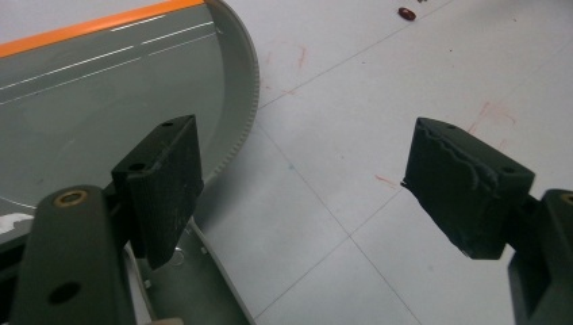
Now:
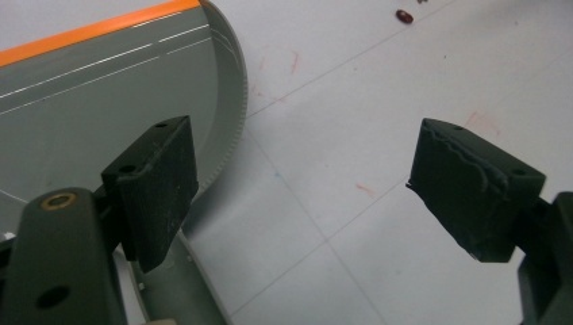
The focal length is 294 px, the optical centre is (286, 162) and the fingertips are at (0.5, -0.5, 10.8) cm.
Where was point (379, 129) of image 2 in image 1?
[393, 120]
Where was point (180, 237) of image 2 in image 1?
[194, 229]
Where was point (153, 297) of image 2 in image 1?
[161, 295]
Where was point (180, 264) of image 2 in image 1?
[193, 258]
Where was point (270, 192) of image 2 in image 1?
[285, 186]
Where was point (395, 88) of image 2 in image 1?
[405, 80]
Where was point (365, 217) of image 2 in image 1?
[388, 210]
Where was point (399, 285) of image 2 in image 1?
[432, 282]
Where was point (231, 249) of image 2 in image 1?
[247, 246]
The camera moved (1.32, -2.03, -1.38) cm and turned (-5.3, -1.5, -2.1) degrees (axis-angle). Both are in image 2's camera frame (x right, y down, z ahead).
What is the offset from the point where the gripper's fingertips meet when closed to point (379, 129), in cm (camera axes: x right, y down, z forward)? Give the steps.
Same point in image 1: (393, 120)
Lens distortion: small
Without the rotation = (393, 120) rotated by (5.3, 1.5, 2.1) degrees = (406, 95)
Parallax in y = 95 - 129 = -34 px
Pixels from centre = 95 - 162 = -67 px
Depth = (focal length × move down - pixels from centre × move ahead) / parallax = (294 × (-2.03) - (-67) × (-1.38)) / (-34) = (-596.82 - 92.46) / (-34) = -689.28 / (-34) = 20.3 cm
Right of the camera = (x - centre x) × depth / focal length = (379 - 286) × 20.3 / 294 = 6.4 cm
Down from the camera = (y - centre y) × depth / focal length = (129 - 162) × 20.3 / 294 = -2.3 cm
Offset = (right, down, depth) - fingertips = (6.4, -2.3, 20.3) - (0.5, -0.5, 10.8) = (5.9, -1.8, 9.5) cm
Between the fingers? no
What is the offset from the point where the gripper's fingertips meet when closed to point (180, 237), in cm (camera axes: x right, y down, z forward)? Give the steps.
Same point in image 1: (194, 229)
Lens distortion: small
Without the rotation = (194, 229) rotated by (5.3, 1.5, 2.1) degrees = (202, 197)
Parallax in y = 197 - 237 = -40 px
Pixels from centre = 197 - 162 = 35 px
Depth = (focal length × move down - pixels from centre × move ahead) / parallax = (294 × (-2.03) - 35 × (-1.38)) / (-40) = (-596.82 - (-48.3)) / (-40) = -548.52 / (-40) = 13.7 cm
Right of the camera = (x - centre x) × depth / focal length = (180 - 286) × 13.7 / 294 = -4.9 cm
Down from the camera = (y - centre y) × depth / focal length = (237 - 162) × 13.7 / 294 = 3.5 cm
Offset = (right, down, depth) - fingertips = (-4.9, 3.5, 13.7) - (0.5, -0.5, 10.8) = (-5.4, 4.0, 2.9) cm
Between the fingers? no
